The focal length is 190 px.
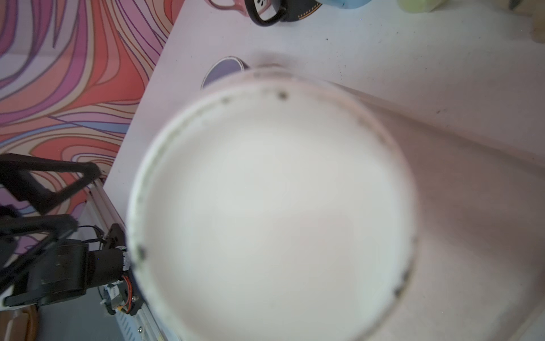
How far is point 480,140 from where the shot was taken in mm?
176

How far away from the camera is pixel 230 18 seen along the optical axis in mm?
407

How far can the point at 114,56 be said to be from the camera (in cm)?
51.3

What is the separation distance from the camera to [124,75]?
54.3 centimetres

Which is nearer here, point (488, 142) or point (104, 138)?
point (488, 142)

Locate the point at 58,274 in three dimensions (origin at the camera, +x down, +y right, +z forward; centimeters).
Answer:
(15.2, -31.3, 29.4)

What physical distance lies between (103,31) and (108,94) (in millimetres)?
142

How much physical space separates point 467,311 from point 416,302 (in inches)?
1.34

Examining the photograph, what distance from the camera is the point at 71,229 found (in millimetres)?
166

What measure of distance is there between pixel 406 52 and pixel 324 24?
0.13 meters

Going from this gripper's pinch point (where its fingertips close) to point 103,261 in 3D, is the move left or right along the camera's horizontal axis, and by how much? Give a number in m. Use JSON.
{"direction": "left", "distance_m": 0.299}

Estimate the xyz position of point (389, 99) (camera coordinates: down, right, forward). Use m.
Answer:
(-0.078, 0.151, 0.223)

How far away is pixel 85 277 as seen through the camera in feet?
1.07

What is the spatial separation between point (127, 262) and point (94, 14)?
547 millimetres

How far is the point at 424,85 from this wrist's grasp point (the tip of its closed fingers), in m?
0.25

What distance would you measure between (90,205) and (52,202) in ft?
1.47

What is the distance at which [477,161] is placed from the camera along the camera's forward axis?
174mm

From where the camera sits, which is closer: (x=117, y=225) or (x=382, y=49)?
(x=382, y=49)

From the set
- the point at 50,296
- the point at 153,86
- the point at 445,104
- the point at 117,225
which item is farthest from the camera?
the point at 153,86

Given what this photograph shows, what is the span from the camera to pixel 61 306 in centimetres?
51.8

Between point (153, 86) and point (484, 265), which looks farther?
point (153, 86)

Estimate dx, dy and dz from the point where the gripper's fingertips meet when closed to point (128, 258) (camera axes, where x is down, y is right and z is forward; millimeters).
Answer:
(123, -278, 305)

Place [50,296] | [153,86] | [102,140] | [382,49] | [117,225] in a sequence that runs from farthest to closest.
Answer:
[102,140], [153,86], [117,225], [50,296], [382,49]

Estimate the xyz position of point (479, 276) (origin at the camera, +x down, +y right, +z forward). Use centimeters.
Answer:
(8.4, 18.4, 16.0)

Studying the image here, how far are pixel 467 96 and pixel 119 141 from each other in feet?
2.51

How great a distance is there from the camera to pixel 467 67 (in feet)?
0.64

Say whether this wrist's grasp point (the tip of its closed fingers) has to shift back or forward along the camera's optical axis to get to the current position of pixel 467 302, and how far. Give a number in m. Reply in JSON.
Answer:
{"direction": "forward", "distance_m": 0.066}
